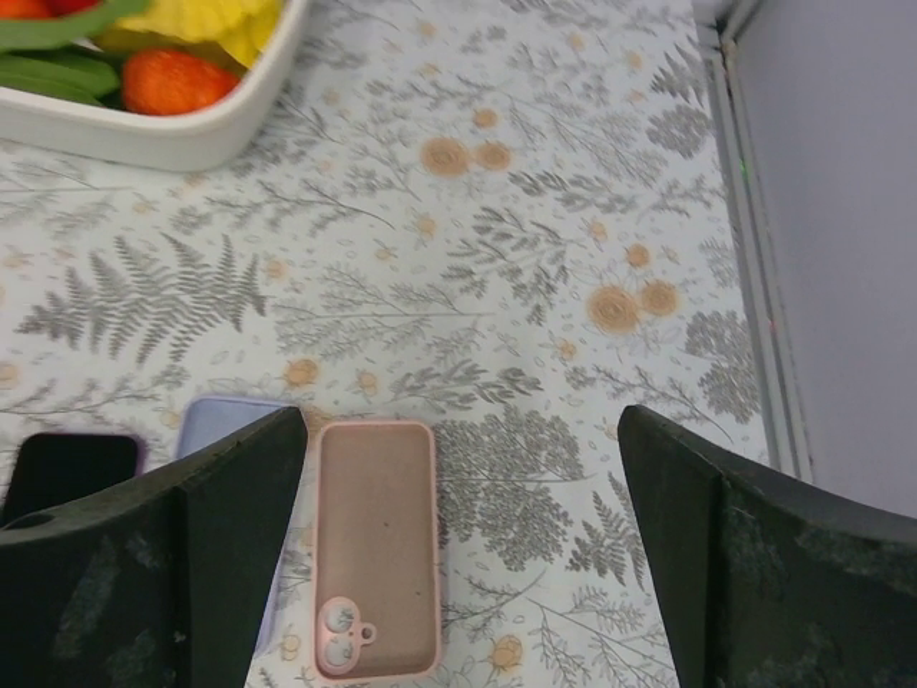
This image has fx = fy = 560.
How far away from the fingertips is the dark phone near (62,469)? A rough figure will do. It's 31 centimeters.
